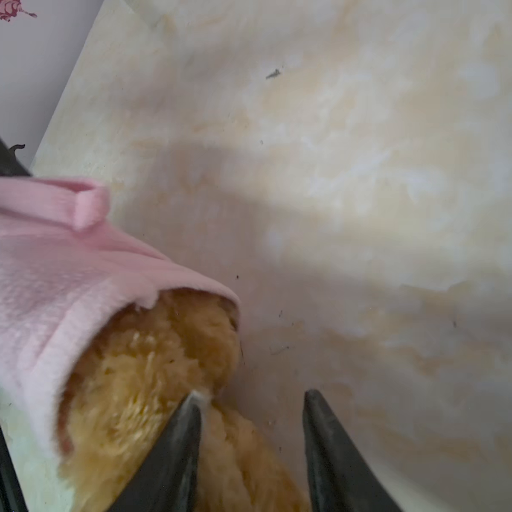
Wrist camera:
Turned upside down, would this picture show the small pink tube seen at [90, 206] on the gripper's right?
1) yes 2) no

1

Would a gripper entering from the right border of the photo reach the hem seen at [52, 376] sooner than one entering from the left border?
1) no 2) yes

1

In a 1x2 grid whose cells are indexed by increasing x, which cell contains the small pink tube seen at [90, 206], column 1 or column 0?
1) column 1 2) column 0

2

